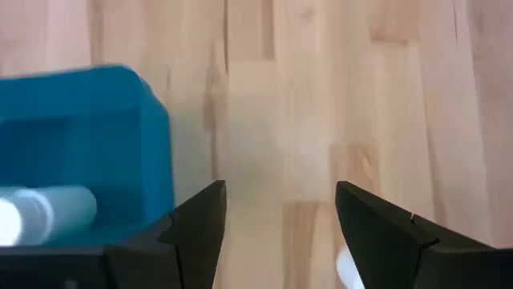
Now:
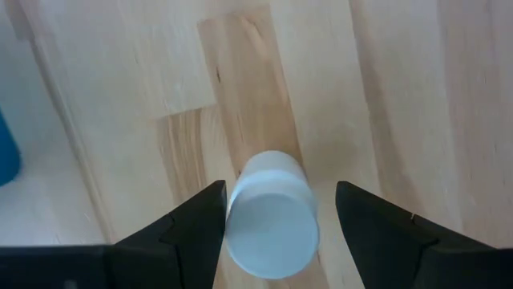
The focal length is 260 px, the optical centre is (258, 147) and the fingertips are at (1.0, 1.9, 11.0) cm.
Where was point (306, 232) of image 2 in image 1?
out of view
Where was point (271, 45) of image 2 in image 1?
[375, 171]
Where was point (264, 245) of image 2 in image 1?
out of view
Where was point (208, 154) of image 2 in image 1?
[317, 240]
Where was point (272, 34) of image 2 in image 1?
[377, 164]
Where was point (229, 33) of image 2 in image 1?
[349, 156]
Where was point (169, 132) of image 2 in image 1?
[291, 218]
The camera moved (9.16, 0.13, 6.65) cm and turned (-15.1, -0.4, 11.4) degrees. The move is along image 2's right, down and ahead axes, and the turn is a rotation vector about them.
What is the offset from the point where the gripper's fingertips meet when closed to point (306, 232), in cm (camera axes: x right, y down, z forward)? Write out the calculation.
Same point in image 1: out of view, so can't triangulate
Depth ≈ 9.6 cm
Right of the camera = (x − centre x) × depth / focal length = (306 − 258) × 9.6 / 260 = 1.8 cm
Down from the camera = (y − centre y) × depth / focal length = (232 − 147) × 9.6 / 260 = 3.1 cm
Offset = (right, down, depth) − fingertips = (1.8, 3.1, 9.6) − (1.0, 1.9, 11.0) = (0.8, 1.2, -1.4) cm
Between the fingers? yes
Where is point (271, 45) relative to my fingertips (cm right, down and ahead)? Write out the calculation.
Same point in image 1: (375, 171)
Lens distortion: small
Without the rotation = (375, 171) rotated by (15.1, 0.4, -11.4) degrees = (375, 78)
Parallax in x = 375 − 271 = 104 px
Pixels from centre = 375 − 258 = 117 px
Depth = (focal length × move right − pixels from centre × move ahead) / parallax = (260 × 9.16 − 117 × 6.65) / 104 = (2381.6 − 778.05) / 104 = 1603.55 / 104 = 15.4 cm
Right of the camera = (x − centre x) × depth / focal length = (271 − 258) × 15.4 / 260 = 0.8 cm
Down from the camera = (y − centre y) × depth / focal length = (45 − 147) × 15.4 / 260 = -6.0 cm
Offset = (right, down, depth) − fingertips = (0.8, -6.0, 15.4) − (1.0, 1.9, 11.0) = (-0.2, -7.9, 4.4) cm
Between the fingers? no
